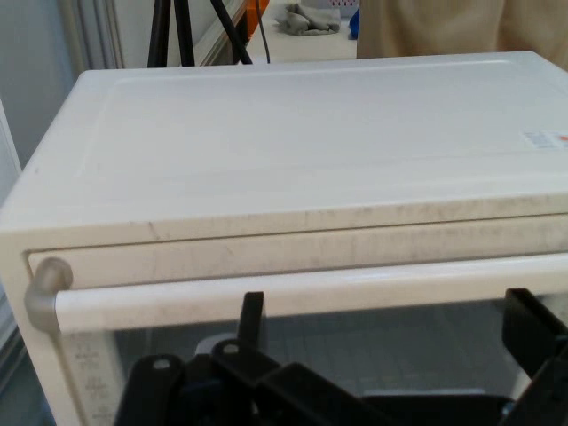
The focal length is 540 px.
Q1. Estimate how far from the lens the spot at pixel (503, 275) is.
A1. Roughly 31.7 centimetres from the viewpoint.

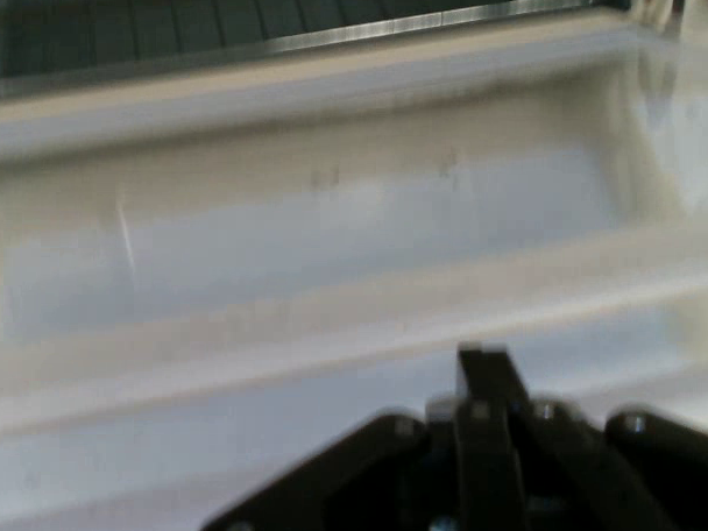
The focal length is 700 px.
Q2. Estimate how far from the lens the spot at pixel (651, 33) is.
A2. Roughly 41.3 centimetres from the viewpoint.

